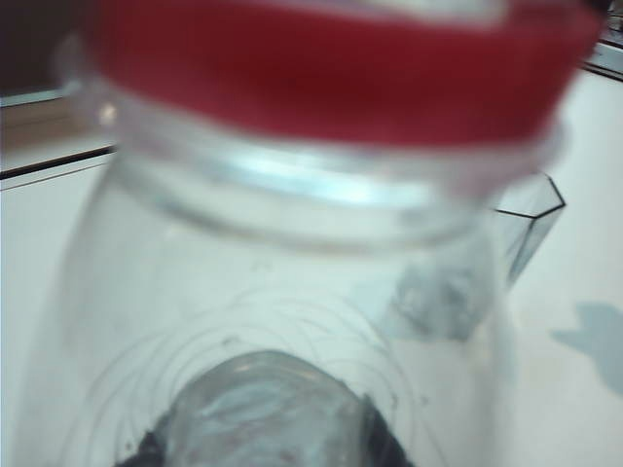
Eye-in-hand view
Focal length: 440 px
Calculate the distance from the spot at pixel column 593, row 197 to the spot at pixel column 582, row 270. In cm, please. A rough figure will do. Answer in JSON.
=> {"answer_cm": 16}
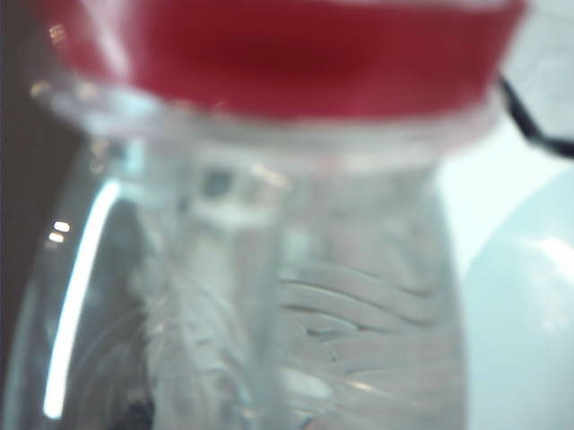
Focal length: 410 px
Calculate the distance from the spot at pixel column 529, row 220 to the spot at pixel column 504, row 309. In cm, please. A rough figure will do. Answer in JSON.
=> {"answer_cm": 4}
